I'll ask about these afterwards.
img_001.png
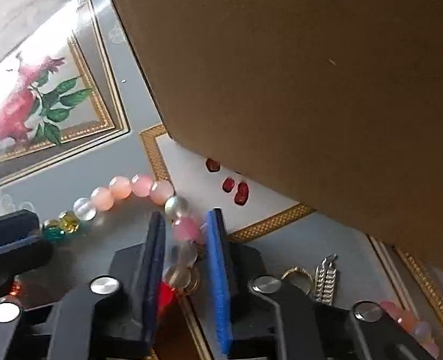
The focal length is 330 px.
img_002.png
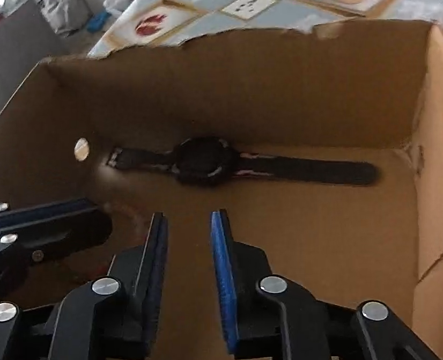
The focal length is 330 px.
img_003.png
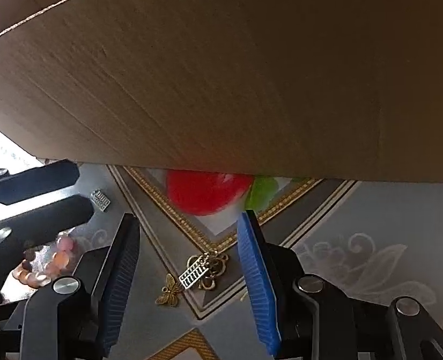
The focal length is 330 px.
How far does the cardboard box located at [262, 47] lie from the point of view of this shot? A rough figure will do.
75 mm.
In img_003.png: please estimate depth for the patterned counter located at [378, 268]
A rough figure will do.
112 mm.
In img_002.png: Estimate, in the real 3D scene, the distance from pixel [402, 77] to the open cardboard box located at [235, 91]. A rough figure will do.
109 mm.
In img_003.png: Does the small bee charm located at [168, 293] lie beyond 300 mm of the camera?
No.
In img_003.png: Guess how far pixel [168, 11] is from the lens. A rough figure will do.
70 mm.
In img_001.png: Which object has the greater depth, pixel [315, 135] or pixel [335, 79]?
Pixel [315, 135].
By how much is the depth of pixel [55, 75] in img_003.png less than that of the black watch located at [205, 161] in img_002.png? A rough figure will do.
136 mm.
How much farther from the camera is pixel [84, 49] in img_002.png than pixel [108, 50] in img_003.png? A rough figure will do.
1279 mm.
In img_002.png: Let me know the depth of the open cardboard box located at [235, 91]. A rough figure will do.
214 mm.
